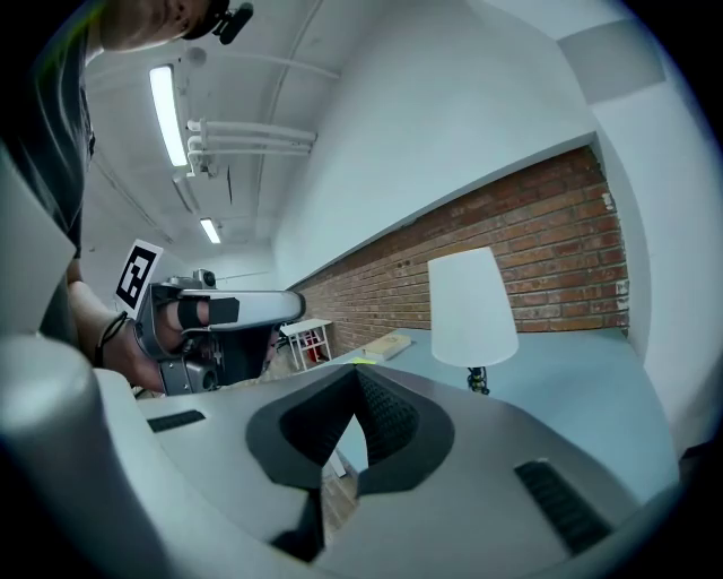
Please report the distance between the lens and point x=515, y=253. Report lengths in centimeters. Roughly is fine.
57
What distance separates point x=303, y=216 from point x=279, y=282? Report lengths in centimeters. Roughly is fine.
262
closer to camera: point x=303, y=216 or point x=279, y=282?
point x=303, y=216
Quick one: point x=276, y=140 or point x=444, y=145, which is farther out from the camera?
point x=276, y=140
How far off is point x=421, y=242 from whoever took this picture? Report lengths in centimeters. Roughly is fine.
96
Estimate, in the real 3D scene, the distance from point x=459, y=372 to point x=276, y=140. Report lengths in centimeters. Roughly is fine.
238
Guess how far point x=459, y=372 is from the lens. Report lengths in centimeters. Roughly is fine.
52
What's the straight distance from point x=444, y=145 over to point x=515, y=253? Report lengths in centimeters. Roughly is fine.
57
